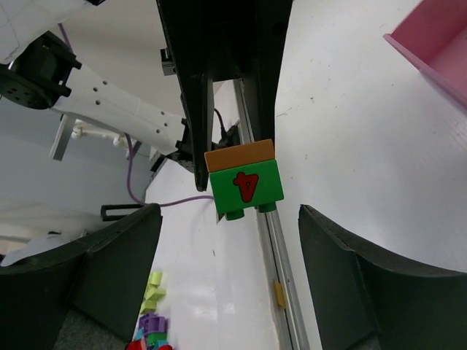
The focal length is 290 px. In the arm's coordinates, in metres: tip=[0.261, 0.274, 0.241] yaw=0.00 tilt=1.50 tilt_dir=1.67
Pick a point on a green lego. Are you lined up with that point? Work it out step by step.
Green lego: at (252, 185)
Spot straight below the gripper: (426, 275)
Error right in the image ~ 0.024 m (measured parallel to the ground, though from here the point appears left of the landing spot)
Error up in the image ~ 0.001 m
Image right, in the arm's axes = (cos(yaw), sin(yaw)) = (cos(0.00), sin(0.00)) = (1.000, 0.000)
Image up, in the arm's axes = (-sin(yaw), cos(yaw)) = (0.000, 1.000)
Move = error right * image right + error up * image up = 0.024 * (1.000, 0.000) + 0.001 * (0.000, 1.000) = (0.024, 0.001) m
New position = tip + move = (0.261, 0.274) + (0.024, 0.001) = (0.285, 0.275) m
Length of the move = sqrt(0.024**2 + 0.001**2) = 0.024 m
Lined up (within 0.02 m)? 0.024 >= 0.02, so no
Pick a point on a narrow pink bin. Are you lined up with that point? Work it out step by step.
Narrow pink bin: at (430, 38)
Spot straight below the gripper: (426, 275)
Error right in the image ~ 0.096 m
Error up in the image ~ 0.221 m
Image right, in the arm's axes = (cos(yaw), sin(yaw)) = (cos(0.00), sin(0.00)) = (1.000, 0.000)
Image up, in the arm's axes = (-sin(yaw), cos(yaw)) = (0.000, 1.000)
Move = error right * image right + error up * image up = 0.096 * (1.000, 0.000) + 0.221 * (0.000, 1.000) = (0.096, 0.221) m
New position = tip + move = (0.261, 0.274) + (0.096, 0.221) = (0.357, 0.495) m
Length of the move = sqrt(0.096**2 + 0.221**2) = 0.241 m
Lined up (within 0.02 m)? 0.241 >= 0.02, so no
